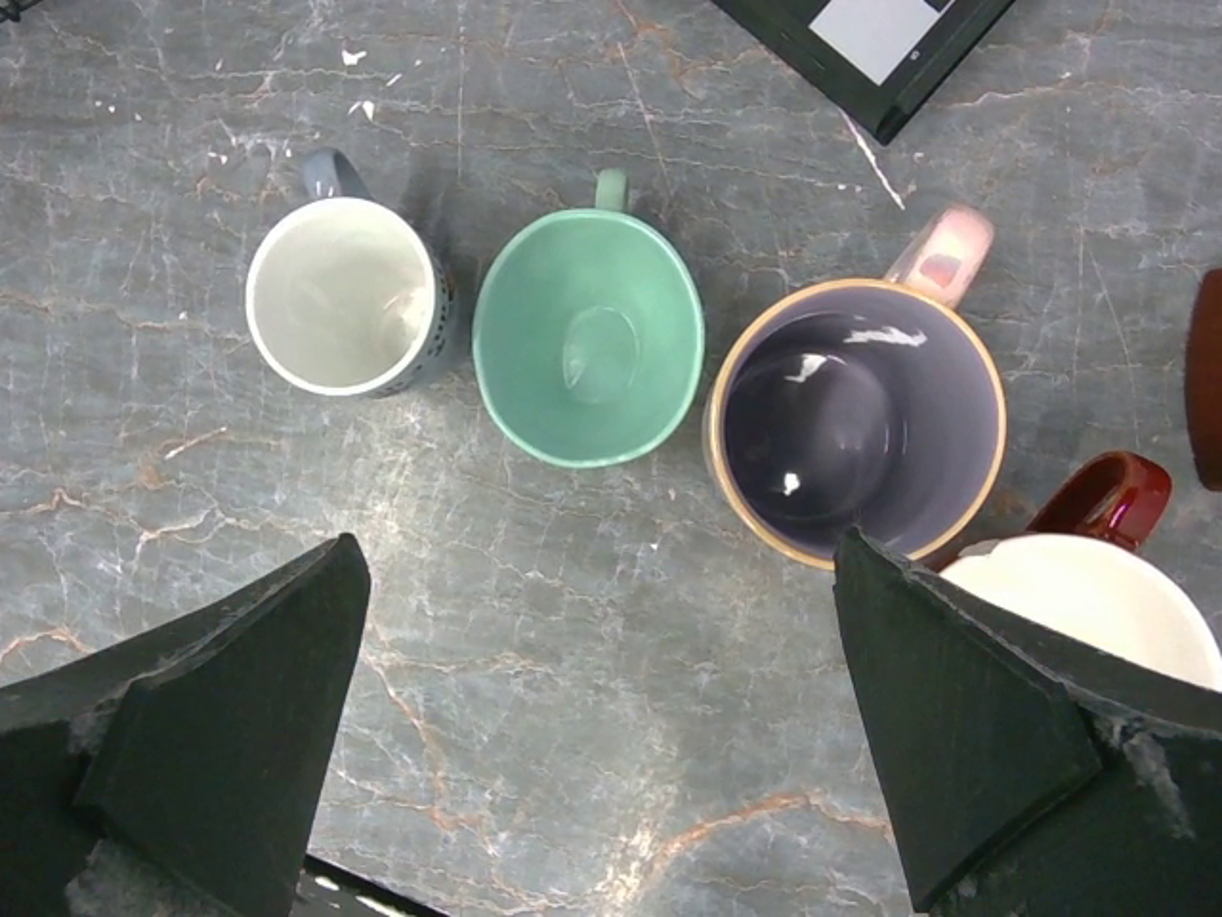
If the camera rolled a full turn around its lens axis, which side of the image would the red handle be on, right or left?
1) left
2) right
2)
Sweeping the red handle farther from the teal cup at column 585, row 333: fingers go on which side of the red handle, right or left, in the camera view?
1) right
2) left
2)
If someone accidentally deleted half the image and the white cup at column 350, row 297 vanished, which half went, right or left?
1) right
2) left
2)
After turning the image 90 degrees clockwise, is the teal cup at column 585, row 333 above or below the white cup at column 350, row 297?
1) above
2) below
2)
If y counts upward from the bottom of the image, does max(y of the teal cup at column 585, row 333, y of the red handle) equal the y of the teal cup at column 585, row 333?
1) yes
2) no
1)
